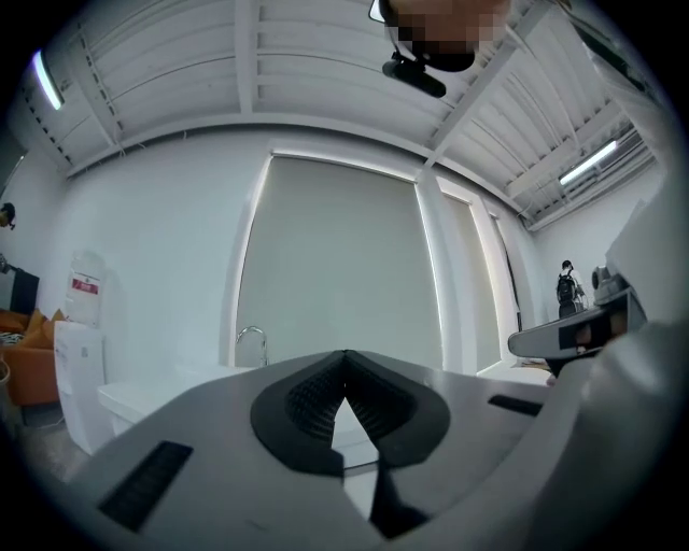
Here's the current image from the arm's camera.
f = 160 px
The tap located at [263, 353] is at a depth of 0.7 metres.
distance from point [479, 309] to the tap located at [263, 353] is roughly 1.9 metres
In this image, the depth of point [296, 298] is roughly 1.0 metres.
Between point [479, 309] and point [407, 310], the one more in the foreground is point [407, 310].
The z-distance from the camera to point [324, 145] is 1.3 metres.
